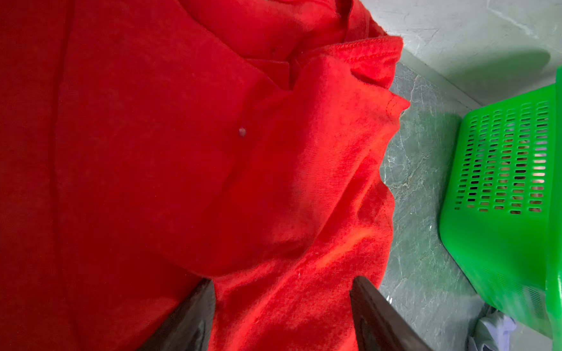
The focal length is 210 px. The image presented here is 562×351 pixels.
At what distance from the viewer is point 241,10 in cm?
9.9

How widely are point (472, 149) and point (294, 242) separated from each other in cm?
29.8

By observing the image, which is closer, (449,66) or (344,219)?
(344,219)

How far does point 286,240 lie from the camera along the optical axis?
10.2 cm

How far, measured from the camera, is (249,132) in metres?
0.11

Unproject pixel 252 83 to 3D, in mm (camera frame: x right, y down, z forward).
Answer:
(-14, -43, 106)

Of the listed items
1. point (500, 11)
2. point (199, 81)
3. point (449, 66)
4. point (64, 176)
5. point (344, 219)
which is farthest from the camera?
point (449, 66)

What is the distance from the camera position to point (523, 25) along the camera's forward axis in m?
0.19

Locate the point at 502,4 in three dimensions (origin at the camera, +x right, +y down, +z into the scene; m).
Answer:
(0.180, -0.130, 0.169)

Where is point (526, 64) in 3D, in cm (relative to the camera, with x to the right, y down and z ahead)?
(30.4, -12.9, 25.9)

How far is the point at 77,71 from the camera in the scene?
0.07 metres

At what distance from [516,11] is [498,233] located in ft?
0.61

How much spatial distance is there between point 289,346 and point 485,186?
0.27 m

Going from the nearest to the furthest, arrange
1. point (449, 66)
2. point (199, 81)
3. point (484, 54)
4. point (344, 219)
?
point (199, 81), point (344, 219), point (484, 54), point (449, 66)

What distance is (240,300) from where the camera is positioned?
0.10 metres

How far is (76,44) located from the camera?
0.07 metres

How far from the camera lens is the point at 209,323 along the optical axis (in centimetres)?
8.8

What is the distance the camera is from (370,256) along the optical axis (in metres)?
0.15

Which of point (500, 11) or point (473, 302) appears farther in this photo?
point (473, 302)

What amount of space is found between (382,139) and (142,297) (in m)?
0.15

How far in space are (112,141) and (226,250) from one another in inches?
2.31

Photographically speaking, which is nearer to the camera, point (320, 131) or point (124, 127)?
point (124, 127)

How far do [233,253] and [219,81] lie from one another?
7.3 cm
